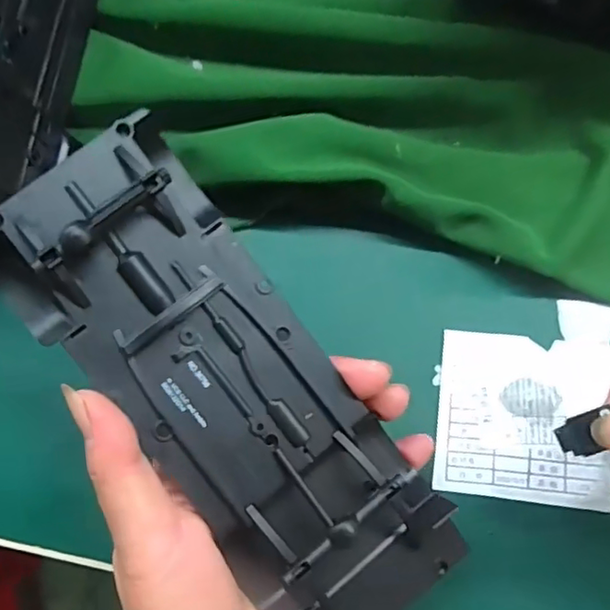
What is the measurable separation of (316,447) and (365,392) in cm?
2.6

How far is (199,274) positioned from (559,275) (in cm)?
15.0

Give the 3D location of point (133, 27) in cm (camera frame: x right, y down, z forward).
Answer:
(-8.2, -12.8, 29.6)

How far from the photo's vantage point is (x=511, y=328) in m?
0.272

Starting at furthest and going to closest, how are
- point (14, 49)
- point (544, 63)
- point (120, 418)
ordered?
1. point (544, 63)
2. point (14, 49)
3. point (120, 418)

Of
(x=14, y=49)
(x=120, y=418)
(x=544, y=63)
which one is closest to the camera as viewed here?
(x=120, y=418)

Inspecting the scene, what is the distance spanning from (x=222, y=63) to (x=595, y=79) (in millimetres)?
159

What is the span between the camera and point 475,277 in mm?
276

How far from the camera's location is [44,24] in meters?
0.270

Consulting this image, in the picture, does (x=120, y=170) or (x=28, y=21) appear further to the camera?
(x=28, y=21)

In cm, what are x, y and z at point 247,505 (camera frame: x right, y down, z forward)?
(-1.9, 6.8, 19.8)

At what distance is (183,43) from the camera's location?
296 millimetres

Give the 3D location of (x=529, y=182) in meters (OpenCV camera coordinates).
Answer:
(0.091, -0.048, 0.275)

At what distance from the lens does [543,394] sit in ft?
0.864

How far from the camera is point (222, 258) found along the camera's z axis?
208mm

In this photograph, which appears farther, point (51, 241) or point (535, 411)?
point (535, 411)

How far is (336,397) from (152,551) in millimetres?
81

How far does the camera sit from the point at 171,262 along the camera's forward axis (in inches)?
7.96

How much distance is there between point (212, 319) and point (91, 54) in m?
0.163

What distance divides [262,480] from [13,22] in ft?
0.703

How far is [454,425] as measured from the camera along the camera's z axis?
259mm

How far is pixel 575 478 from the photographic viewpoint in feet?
0.831

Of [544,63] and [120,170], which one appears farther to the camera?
[544,63]
